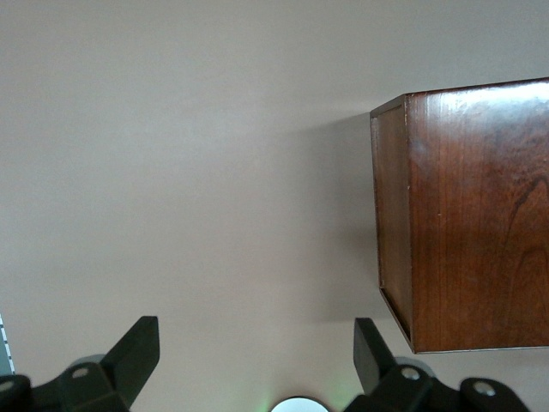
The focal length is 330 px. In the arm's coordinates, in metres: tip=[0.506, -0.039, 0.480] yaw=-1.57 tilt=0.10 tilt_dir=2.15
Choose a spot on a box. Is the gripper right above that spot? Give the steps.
Box: at (460, 154)
Spot straight below the gripper: (293, 206)
Gap right in the image ≈ 0.211 m
Gap up in the image ≈ 0.091 m
Image right, in the arm's axes = (cos(yaw), sin(yaw)) = (cos(-1.57), sin(-1.57)) = (0.001, -1.000)
Image up, in the arm's axes = (-sin(yaw), cos(yaw)) = (1.000, 0.001)
Move = gap right × image right + gap up × image up = 0.211 × (0.001, -1.000) + 0.091 × (1.000, 0.001) = (0.091, -0.211) m
Goal = tip + move = (0.506, -0.039) + (0.091, -0.211) = (0.597, -0.250) m
Length of the move = √(0.091² + (-0.211)²) = 0.230 m
Lined up (within 0.02 m)? 0.230 ≥ 0.02, so no
